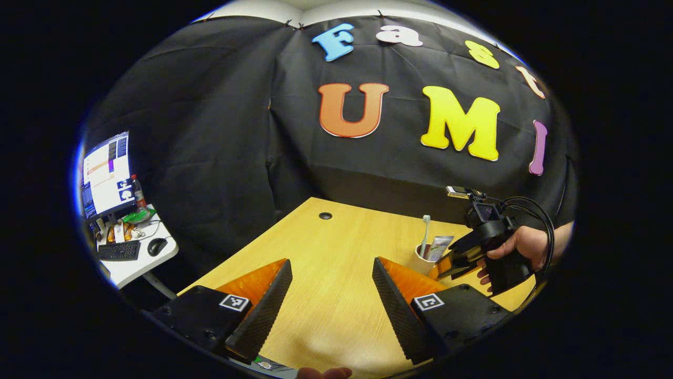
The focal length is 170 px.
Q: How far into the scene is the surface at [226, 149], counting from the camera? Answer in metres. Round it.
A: Approximately 0.54m
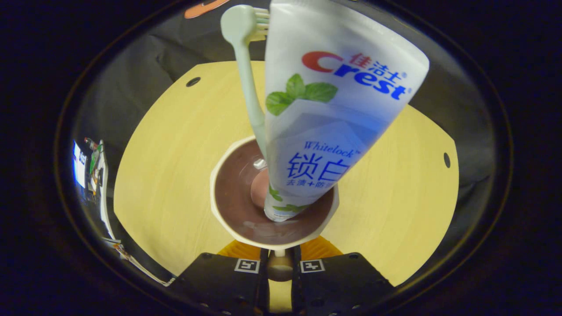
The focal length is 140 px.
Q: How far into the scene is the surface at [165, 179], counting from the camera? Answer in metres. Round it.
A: Approximately 0.21m
